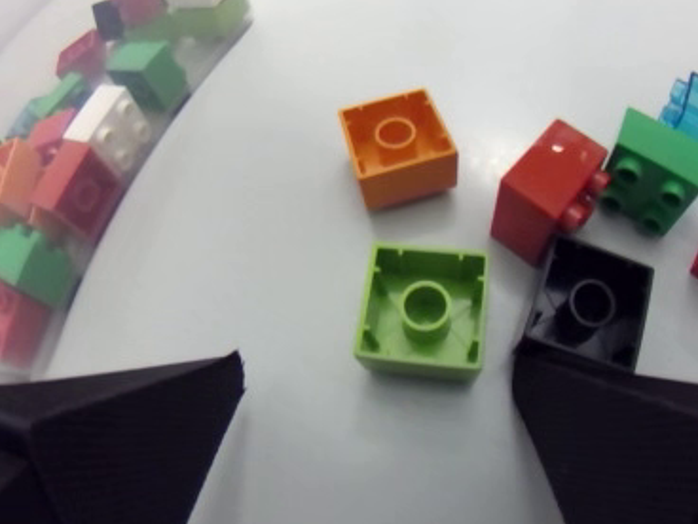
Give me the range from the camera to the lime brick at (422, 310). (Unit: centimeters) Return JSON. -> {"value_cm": 11.8}
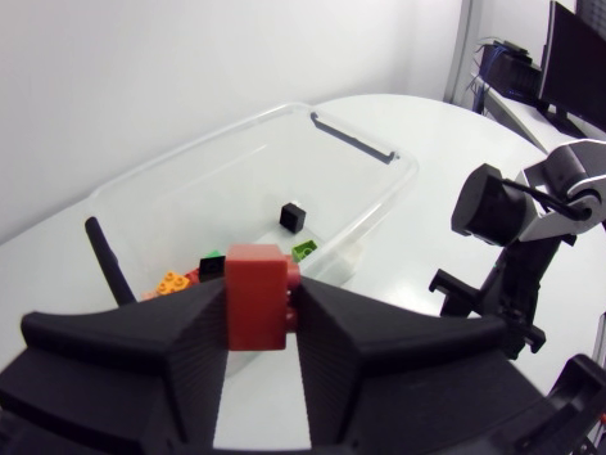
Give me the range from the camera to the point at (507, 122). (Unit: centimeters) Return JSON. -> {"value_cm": 101.2}
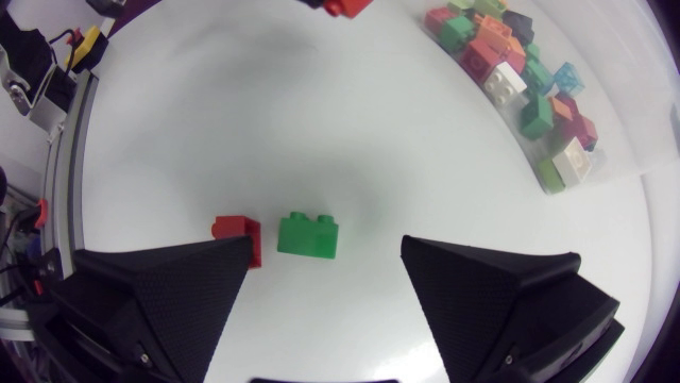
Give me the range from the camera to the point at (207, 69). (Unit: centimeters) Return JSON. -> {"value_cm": 20.6}
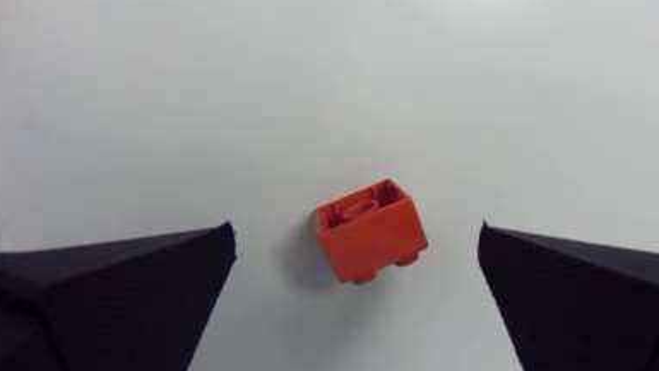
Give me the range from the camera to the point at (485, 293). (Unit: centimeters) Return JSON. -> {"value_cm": 16.5}
